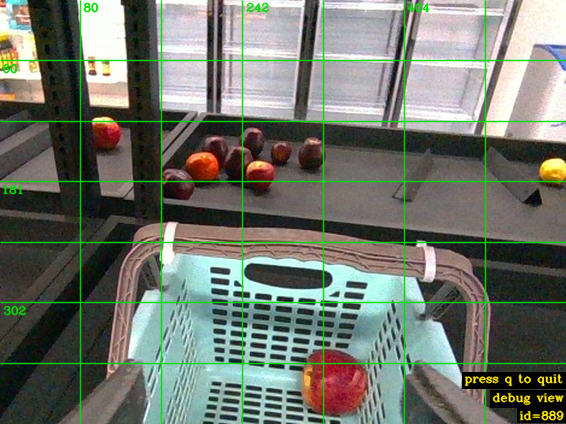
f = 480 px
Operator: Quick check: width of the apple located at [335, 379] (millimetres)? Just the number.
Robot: 77
